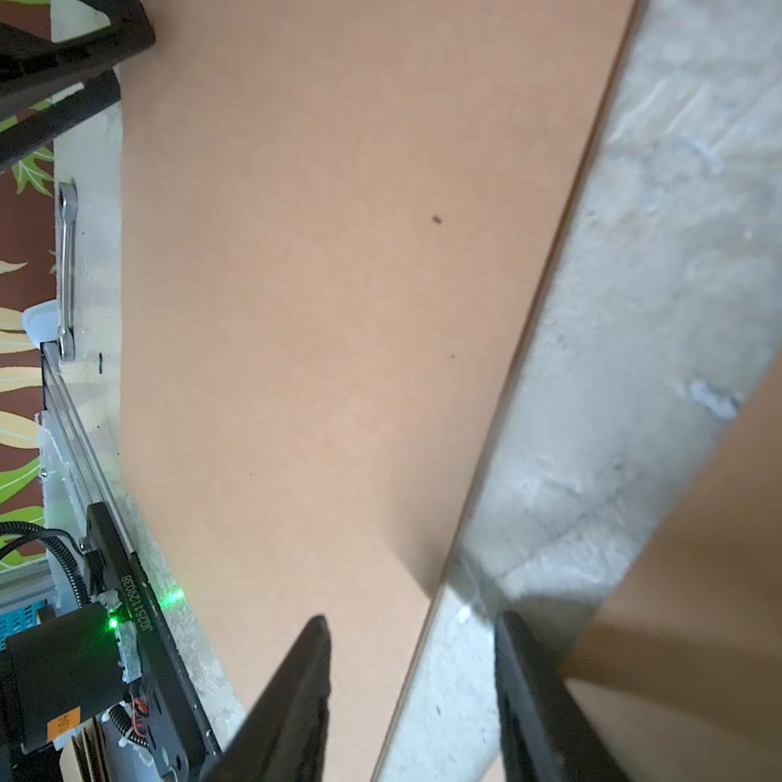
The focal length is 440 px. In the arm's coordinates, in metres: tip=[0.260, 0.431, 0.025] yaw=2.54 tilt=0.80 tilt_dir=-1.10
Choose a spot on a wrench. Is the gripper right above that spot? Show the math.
Wrench: at (66, 265)
Where the gripper would land: (457, 608)
Offset right in the image ≈ -0.362 m
Offset up in the image ≈ 0.110 m
Image right, in the arm's axes = (cos(yaw), sin(yaw)) = (cos(2.54), sin(2.54)) = (-0.824, 0.566)
Image up, in the arm's axes = (-sin(yaw), cos(yaw)) = (-0.566, -0.824)
Move = offset right × image right + offset up × image up = -0.362 × (-0.824, 0.566) + 0.110 × (-0.566, -0.824) = (0.236, -0.296) m
Target = tip + move = (0.260, 0.431) + (0.236, -0.296) = (0.496, 0.135) m
Distance to move = √(0.236² + (-0.296)²) = 0.379 m
Lined up (within 0.02 m)? 0.379 ≥ 0.02, so no
